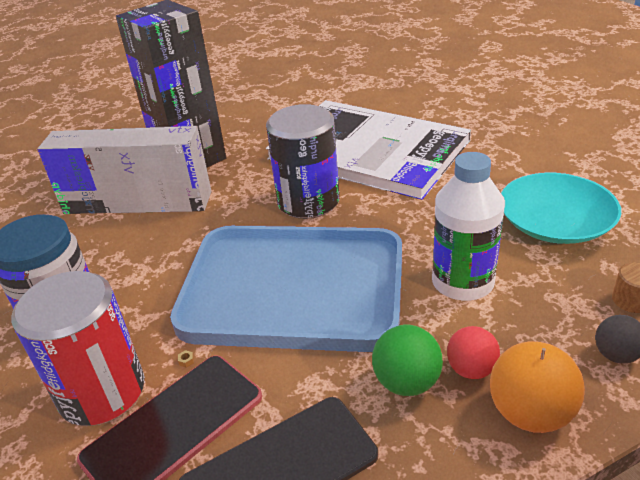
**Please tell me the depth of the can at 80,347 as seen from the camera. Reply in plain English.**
It's 18.2 inches away.

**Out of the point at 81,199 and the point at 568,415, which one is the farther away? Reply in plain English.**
The point at 81,199, it's more distant.

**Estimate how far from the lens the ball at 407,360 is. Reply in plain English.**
I'd estimate 19.0 inches.

